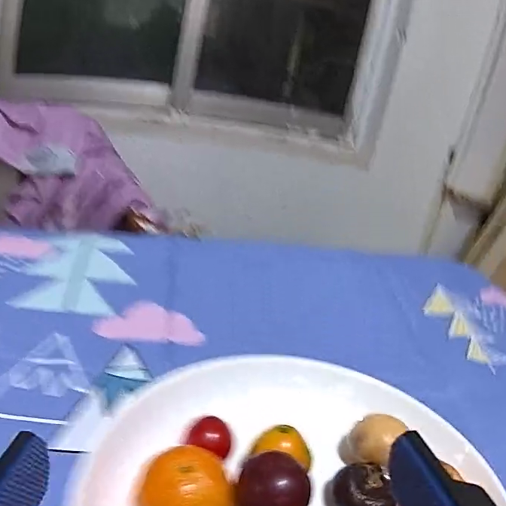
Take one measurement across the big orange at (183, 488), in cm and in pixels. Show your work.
Physical span ≈ 4.6 cm
Opposite edges: (139, 482), (234, 496)
Apparent span = sqrt((234 - 139)^2 + (496 - 482)^2) = 96 px
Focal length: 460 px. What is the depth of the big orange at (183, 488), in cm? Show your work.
Distance from the camera = focal length * physical span / apparent span = 460 * 4.6 / 96 = 22.0 cm
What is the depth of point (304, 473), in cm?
21.1
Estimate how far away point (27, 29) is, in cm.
107.6
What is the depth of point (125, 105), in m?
1.23
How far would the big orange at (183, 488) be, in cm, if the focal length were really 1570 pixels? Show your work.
Distance from the camera = focal length * physical span / apparent span = 1570 * 4.6 / 96 = 75.2 cm
